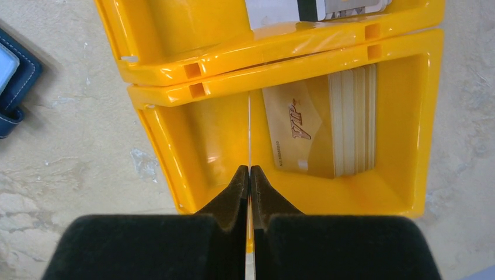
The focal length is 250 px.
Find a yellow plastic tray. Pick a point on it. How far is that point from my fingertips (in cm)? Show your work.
Where the fingertips would meet: pixel (249, 170), depth ≈ 15.0 cm
Yellow plastic tray: pixel (197, 130), depth ≈ 21.4 cm
Forward = object depth − fingertip depth = 21.4 − 15.0 = 6.4 cm
Right of the fingertips ≈ -4.5 cm
Down from the fingertips ≈ -2.6 cm
Distance = √(forward² + right² + down²) = √(6.4² + (-4.5)² + (-2.6)²) = 8.2 cm
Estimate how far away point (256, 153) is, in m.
0.23
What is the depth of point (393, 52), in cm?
12.2
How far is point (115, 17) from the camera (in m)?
0.14
